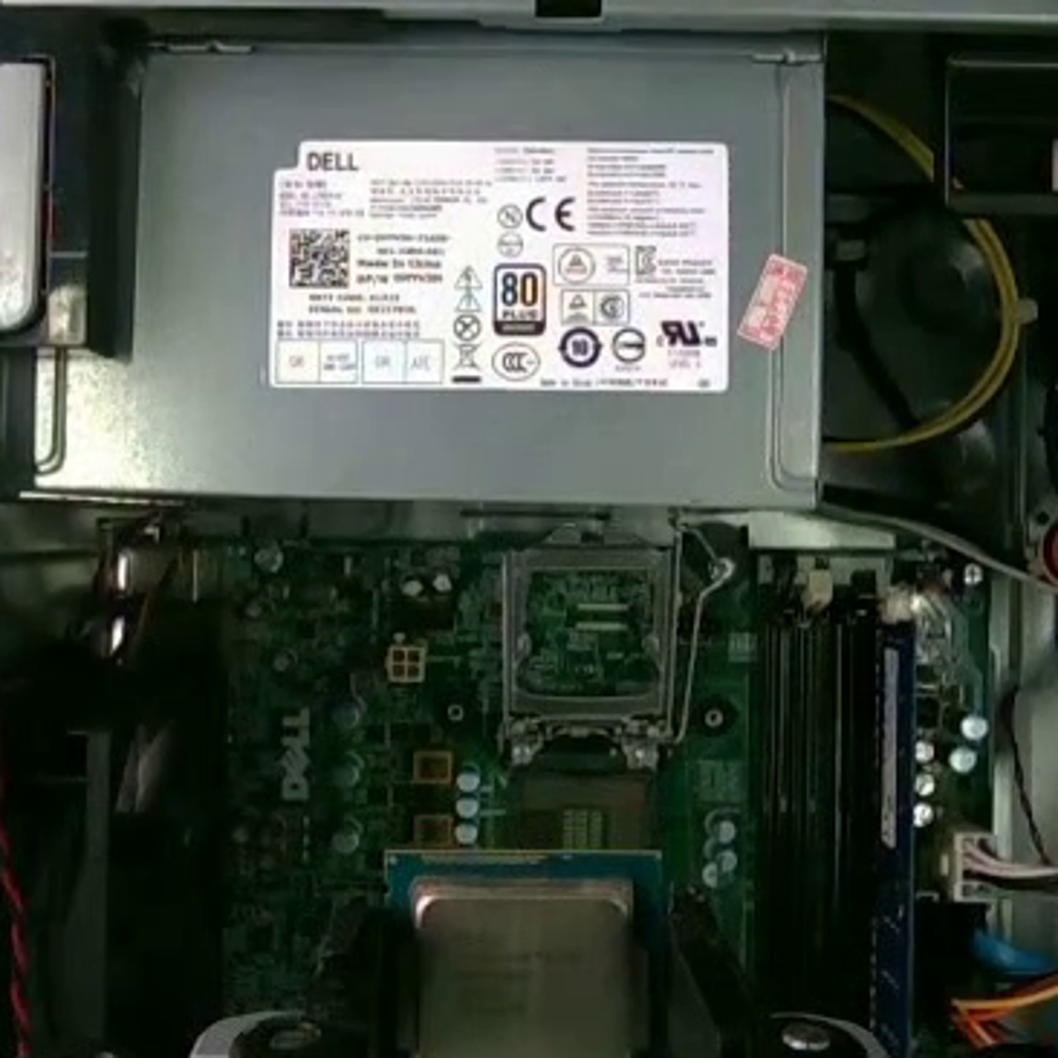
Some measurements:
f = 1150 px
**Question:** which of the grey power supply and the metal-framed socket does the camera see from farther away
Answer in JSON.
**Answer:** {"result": "metal-framed socket"}

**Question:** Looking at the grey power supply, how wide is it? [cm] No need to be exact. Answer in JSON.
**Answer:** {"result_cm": 11}

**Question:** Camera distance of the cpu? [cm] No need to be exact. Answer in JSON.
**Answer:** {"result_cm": 15}

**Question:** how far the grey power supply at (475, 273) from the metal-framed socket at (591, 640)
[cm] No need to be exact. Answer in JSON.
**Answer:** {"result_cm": 16}

